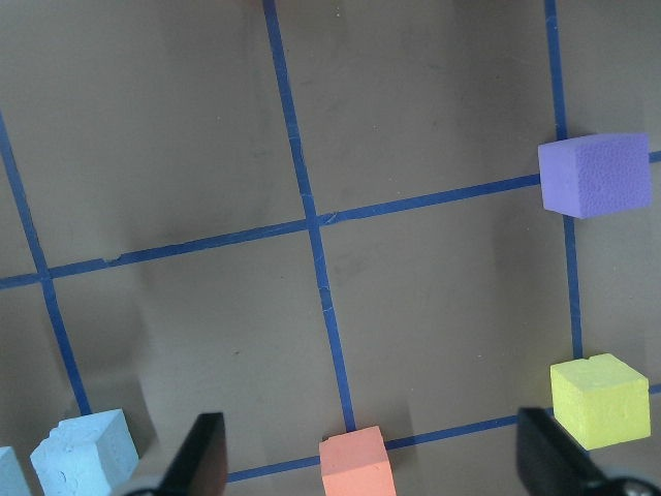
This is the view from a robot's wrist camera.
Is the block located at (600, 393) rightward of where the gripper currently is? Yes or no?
yes

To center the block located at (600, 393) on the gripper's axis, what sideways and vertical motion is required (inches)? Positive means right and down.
(8.8, 3.9)

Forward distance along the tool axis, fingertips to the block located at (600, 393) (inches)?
10.0

